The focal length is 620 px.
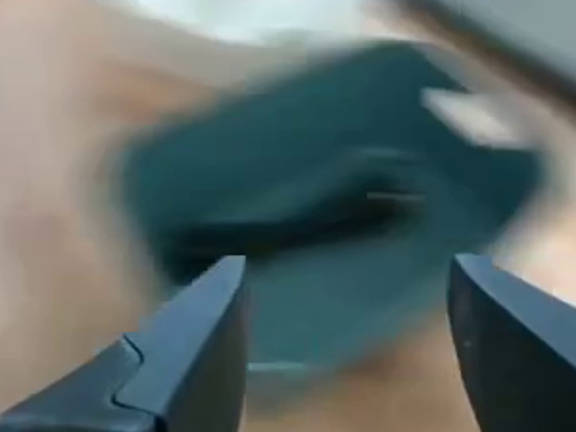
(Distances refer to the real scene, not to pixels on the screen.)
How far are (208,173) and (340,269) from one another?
0.091 metres

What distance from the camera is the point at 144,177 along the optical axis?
0.323 m

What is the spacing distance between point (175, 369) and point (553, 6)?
7.367 feet

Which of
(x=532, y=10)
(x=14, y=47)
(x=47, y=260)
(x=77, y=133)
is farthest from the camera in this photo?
(x=532, y=10)

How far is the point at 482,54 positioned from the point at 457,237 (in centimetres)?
18.7

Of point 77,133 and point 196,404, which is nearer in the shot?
point 196,404

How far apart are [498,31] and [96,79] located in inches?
12.05

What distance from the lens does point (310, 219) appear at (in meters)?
0.367

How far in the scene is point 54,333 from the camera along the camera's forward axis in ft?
1.085

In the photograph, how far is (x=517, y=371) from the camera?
0.266 ft

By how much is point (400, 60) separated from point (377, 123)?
0.152 ft

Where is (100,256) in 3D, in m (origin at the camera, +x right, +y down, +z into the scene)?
(-0.106, 0.022, 0.361)

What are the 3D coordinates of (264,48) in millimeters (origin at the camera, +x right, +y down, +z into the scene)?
(-15, -105, 388)

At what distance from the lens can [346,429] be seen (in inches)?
11.68

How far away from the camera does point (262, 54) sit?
0.394 metres

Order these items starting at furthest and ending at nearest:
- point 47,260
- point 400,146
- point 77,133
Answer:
point 77,133
point 400,146
point 47,260

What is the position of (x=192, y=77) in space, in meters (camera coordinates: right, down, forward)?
(-0.068, -0.100, 0.447)

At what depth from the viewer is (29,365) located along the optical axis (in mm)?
319

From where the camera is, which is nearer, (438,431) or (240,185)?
(438,431)

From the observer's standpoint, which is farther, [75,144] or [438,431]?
[75,144]

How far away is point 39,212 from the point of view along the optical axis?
1.253 feet

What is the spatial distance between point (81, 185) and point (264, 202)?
0.383 ft

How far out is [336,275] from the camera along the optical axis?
1.137 feet
